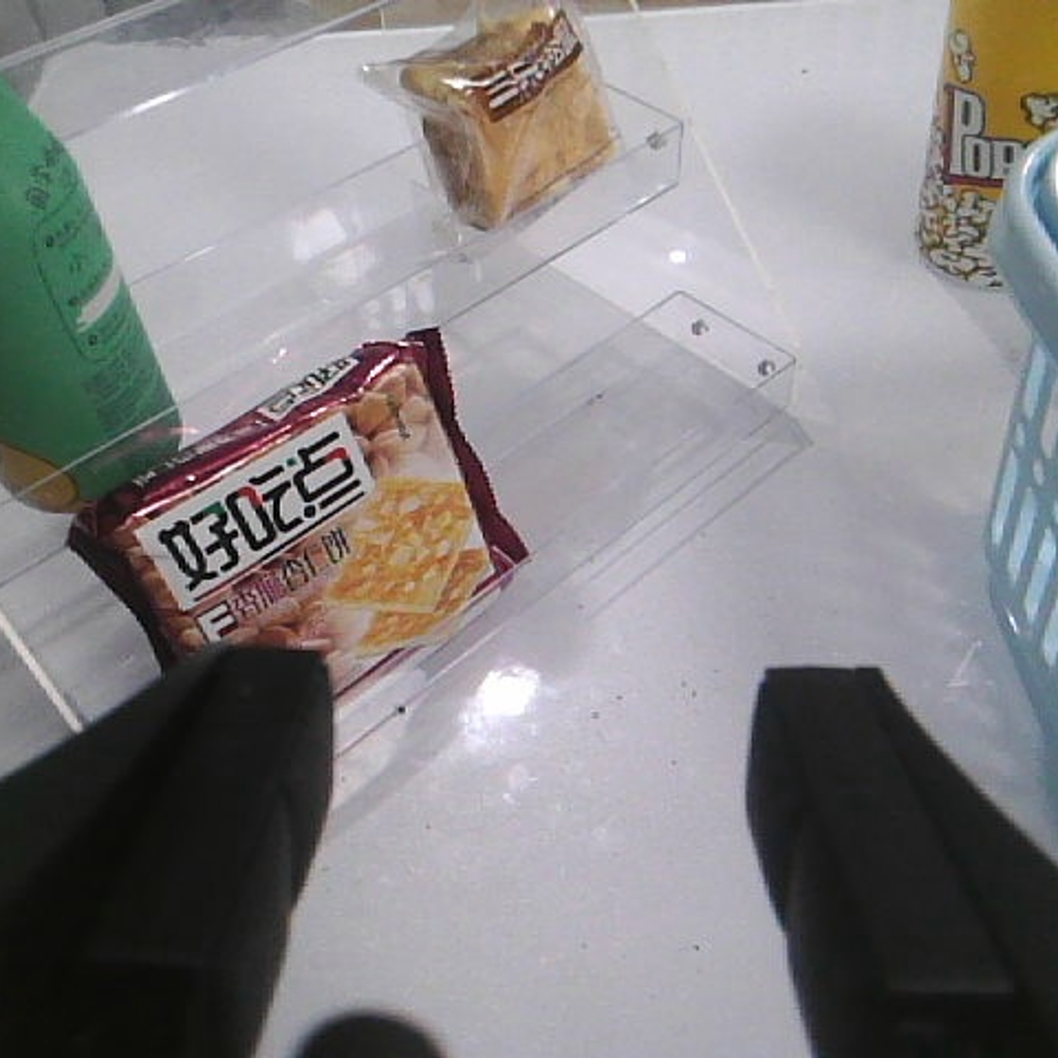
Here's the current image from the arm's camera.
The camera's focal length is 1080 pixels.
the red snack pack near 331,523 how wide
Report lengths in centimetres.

13.7 centimetres or so.

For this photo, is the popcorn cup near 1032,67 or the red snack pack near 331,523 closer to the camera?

The red snack pack is nearer.

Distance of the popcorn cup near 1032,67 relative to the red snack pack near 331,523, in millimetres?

Roughly 376 millimetres in a straight line.

